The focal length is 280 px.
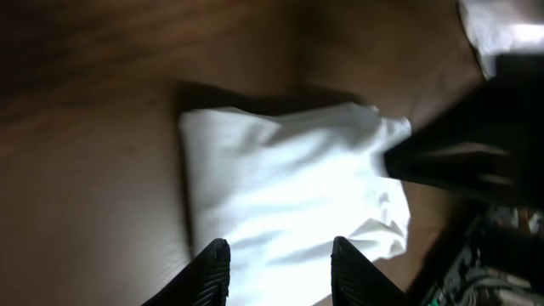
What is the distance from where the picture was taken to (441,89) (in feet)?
1.259

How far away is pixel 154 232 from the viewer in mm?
211

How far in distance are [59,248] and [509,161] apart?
0.275 metres

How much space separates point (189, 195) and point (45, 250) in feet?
0.320

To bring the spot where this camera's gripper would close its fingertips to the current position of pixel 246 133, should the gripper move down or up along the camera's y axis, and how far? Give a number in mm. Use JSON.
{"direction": "up", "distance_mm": 48}

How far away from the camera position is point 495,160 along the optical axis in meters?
0.148

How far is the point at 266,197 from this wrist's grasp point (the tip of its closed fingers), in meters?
0.113

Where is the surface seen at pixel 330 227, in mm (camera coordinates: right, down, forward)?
(48, 64, 238)

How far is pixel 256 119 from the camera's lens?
203 millimetres

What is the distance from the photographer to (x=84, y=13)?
0.603 ft

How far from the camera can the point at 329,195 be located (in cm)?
23.7

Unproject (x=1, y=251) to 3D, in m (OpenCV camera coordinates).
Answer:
(-0.168, 0.060, 0.169)

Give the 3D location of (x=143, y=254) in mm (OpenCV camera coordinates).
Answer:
(-99, 76, 207)

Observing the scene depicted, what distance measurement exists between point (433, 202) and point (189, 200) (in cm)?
33.3

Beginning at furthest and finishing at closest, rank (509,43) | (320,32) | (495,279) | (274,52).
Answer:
(509,43)
(495,279)
(320,32)
(274,52)

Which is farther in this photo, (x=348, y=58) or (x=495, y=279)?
(x=495, y=279)

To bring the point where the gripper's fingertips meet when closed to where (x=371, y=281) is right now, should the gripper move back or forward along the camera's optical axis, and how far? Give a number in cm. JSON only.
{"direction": "back", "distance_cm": 3.2}

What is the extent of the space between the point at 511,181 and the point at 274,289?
0.565 feet

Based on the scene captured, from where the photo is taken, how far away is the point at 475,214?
0.398 m

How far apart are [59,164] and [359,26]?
306 millimetres

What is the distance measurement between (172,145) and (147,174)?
28mm

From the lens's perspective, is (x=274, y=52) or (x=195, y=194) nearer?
(x=195, y=194)

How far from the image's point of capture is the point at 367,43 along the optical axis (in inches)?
12.26

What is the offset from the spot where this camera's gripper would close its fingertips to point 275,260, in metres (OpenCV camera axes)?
(0.002, 0.049, 0.119)

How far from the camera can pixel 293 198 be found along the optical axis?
220mm

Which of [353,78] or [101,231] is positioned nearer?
[101,231]

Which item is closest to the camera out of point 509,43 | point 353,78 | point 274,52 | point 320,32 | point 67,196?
point 67,196
